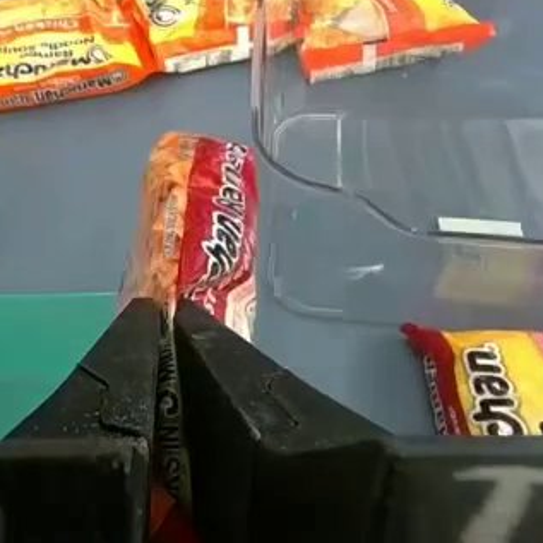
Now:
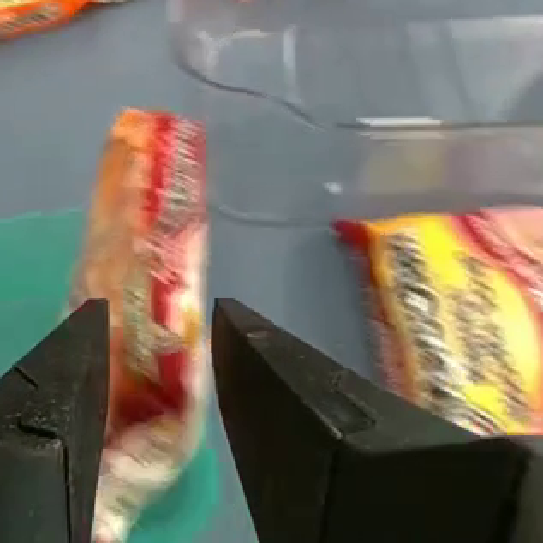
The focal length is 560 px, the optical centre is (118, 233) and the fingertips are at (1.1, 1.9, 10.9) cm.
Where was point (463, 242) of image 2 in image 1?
out of view
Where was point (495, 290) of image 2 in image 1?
out of view
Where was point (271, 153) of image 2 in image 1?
[334, 242]
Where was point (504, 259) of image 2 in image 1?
out of view
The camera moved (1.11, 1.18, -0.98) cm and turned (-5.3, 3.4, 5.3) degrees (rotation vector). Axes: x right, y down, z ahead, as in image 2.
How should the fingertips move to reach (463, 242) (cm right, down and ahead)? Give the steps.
Match in image 1: out of view, so can't triangulate
Depth by eye ≈ 23.6 cm
Right of the camera ≈ 14.7 cm
Down from the camera ≈ 0.4 cm
From the fingertips = (right, down, depth) − fingertips = (14.7, 0.4, 23.6) − (1.1, 1.9, 10.9) = (13.6, -1.5, 12.7) cm
Would closing now pinch that exact spot? no
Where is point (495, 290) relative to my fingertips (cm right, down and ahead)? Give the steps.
Match in image 1: out of view, so can't triangulate
Depth by eye ≈ 22.2 cm
Right of the camera ≈ 15.2 cm
Down from the camera ≈ 2.3 cm
From the fingertips = (right, down, depth) − fingertips = (15.2, 2.3, 22.2) − (1.1, 1.9, 10.9) = (14.1, 0.4, 11.3) cm
Would closing now pinch that exact spot? no
